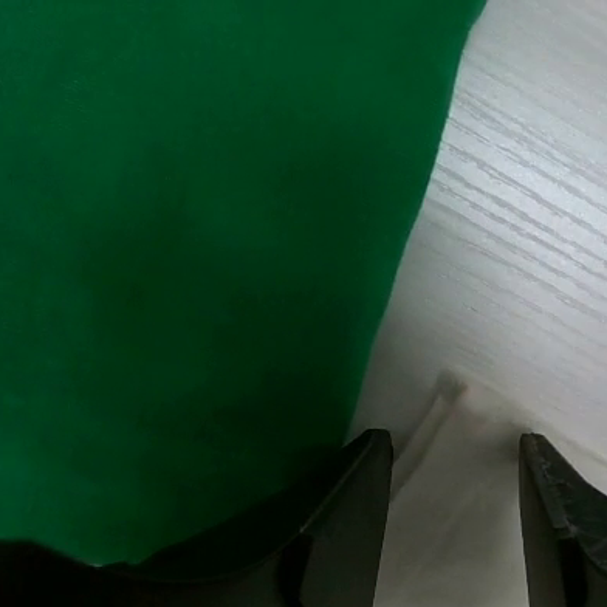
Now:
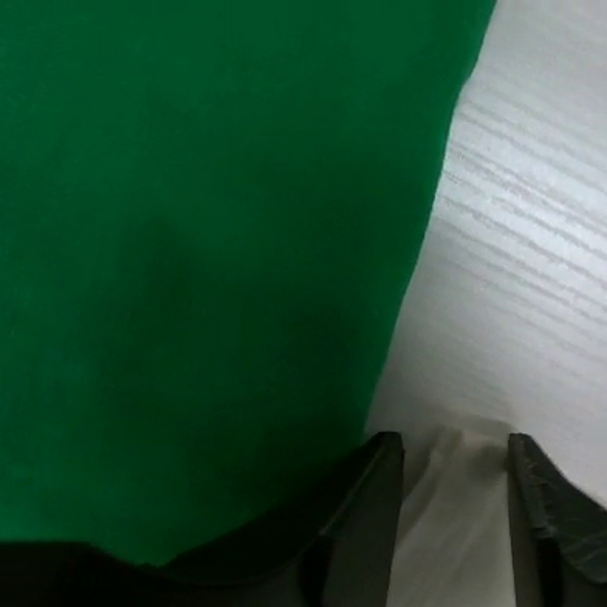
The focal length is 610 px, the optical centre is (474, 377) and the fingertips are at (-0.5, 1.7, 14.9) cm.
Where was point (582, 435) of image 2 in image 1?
[578, 391]
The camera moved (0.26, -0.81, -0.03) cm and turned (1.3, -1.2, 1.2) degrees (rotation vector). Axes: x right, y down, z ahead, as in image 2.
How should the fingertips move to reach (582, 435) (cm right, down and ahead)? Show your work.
Match in image 1: (578, 391)
Lens distortion: small
Without the rotation = (578, 391) rotated by (-1.3, 1.2, -1.2) degrees = (592, 403)
Disparity in y = 403 - 435 = -32 px
Pixels from centre = 403 - 377 = 26 px
Depth = (focal length * move down - pixels from centre * move ahead) / disparity = (610 * (-0.81) - 26 * (-0.03)) / (-32) = (-494.1 - (-0.78)) / (-32) = -493.32 / (-32) = 15.4 cm
Right of the camera = (x - centre x) * depth / focal length = (582 - 474) * 15.4 / 610 = 2.7 cm
Down from the camera = (y - centre y) * depth / focal length = (435 - 377) * 15.4 / 610 = 1.5 cm
Offset = (right, down, depth) - fingertips = (2.7, 1.5, 15.4) - (-0.5, 1.7, 14.9) = (3.2, -0.2, 0.5) cm
Between the fingers? maybe
